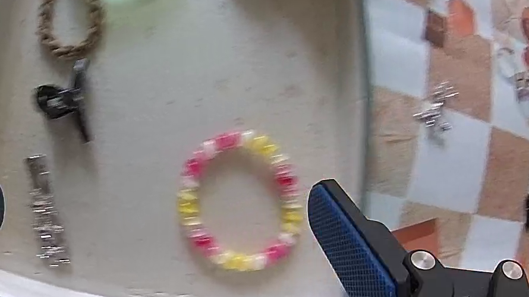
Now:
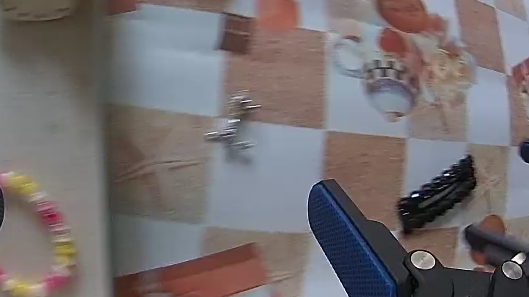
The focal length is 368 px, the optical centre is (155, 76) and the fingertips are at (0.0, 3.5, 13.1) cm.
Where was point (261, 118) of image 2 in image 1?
[453, 107]
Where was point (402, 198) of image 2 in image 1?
out of view
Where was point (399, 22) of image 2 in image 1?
out of view
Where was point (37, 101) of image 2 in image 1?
[274, 61]
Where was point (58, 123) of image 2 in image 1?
[295, 87]
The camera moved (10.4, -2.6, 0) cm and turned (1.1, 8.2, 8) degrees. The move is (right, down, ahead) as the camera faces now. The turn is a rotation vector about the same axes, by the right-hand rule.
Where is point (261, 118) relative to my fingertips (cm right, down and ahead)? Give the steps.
In image 1: (453, 107)
Lens distortion: too large to triangulate
Depth by eye ~ 20.5 cm
Right of the camera ~ 6.1 cm
Down from the camera ~ 2.5 cm
Offset = (right, down, depth) - fingertips = (6.1, 2.5, 20.5) - (0.0, 3.5, 13.1) = (6.1, -1.0, 7.4) cm
Would the fingertips close on that exact spot? no
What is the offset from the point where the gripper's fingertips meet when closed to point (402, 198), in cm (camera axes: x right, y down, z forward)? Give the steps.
In image 1: out of view, so can't triangulate
Depth by eye ~ 19.0 cm
Right of the camera ~ 16.1 cm
Down from the camera ~ 8.0 cm
Offset = (right, down, depth) - fingertips = (16.1, 8.0, 19.0) - (0.0, 3.5, 13.1) = (16.1, 4.5, 5.9) cm
Would the fingertips close on that exact spot? no
